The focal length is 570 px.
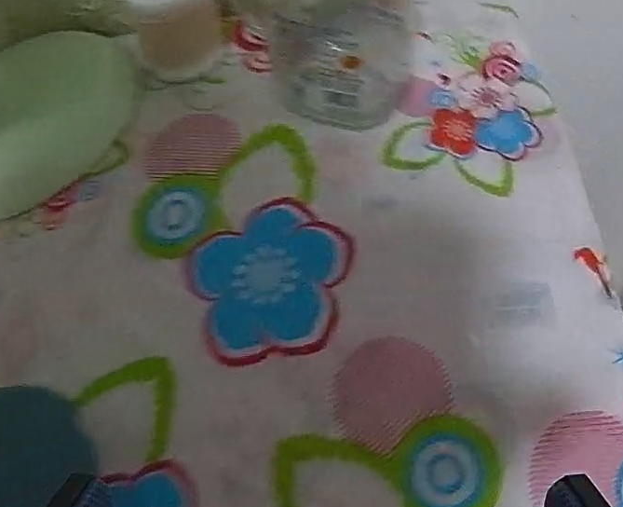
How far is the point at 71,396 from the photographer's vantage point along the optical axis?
26.3 cm

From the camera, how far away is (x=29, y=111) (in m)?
0.347

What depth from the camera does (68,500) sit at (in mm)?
95

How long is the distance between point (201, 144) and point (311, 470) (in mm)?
203

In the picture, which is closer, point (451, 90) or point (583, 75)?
point (451, 90)

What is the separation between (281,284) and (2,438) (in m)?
0.152

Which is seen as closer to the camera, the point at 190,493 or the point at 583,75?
the point at 190,493

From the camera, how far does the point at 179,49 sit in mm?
360

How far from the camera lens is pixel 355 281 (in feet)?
0.930

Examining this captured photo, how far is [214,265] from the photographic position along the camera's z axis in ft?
0.971

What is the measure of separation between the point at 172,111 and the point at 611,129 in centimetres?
44.1

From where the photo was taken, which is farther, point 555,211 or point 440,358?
point 555,211

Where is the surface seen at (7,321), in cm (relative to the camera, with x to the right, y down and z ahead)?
(-17.2, 3.4, 29.1)

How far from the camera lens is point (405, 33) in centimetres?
29.3

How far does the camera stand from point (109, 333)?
0.919ft

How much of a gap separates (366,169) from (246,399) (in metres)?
0.145

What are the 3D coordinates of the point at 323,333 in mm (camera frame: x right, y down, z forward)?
(6, 38, 270)

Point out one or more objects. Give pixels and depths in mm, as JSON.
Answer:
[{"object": "dark teal cup", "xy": [16, 469], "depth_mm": 196}]
